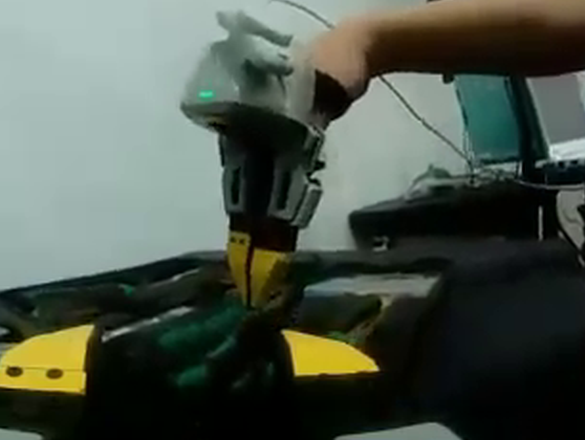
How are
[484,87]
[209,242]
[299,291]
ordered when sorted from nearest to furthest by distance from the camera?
[299,291]
[209,242]
[484,87]

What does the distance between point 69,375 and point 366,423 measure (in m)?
0.064

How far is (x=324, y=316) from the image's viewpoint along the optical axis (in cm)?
28.7

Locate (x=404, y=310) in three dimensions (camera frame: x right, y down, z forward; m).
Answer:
(0.082, 0.066, 0.279)

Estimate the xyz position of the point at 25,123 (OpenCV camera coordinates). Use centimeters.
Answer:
(-42.0, -14.5, 52.9)

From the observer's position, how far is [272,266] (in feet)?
0.943

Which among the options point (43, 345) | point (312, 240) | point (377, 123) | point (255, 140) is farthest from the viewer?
point (377, 123)

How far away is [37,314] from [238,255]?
18.0 cm

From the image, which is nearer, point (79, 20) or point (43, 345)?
point (43, 345)

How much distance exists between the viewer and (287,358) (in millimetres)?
101

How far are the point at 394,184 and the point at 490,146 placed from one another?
2.691 feet

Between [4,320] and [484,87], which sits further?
[484,87]

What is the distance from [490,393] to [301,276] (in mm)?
275

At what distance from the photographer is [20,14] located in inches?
19.67

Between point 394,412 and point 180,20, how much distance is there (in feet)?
3.001

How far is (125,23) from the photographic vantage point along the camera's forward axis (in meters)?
0.684

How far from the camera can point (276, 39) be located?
0.722 ft

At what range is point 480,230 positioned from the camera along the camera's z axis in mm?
1166

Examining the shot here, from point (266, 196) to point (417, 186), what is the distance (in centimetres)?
140.9

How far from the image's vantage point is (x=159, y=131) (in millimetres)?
760

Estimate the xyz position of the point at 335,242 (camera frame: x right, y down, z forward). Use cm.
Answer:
(14.8, 7.6, 138.1)

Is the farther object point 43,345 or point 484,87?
point 484,87

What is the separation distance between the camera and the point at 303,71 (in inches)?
9.67
